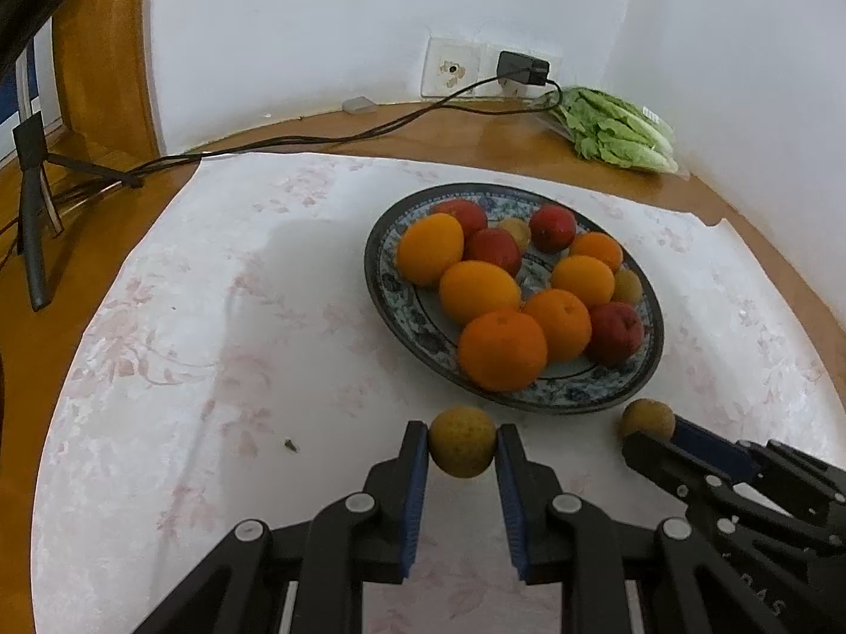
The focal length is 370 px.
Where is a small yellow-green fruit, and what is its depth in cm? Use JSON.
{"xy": [461, 433], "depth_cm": 11.0}
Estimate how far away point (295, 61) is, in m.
0.279
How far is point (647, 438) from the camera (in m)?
0.135
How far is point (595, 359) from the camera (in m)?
0.175
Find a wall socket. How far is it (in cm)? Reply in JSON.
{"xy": [454, 64], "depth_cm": 38.8}
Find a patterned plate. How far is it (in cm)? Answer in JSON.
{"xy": [580, 385], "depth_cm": 16.7}
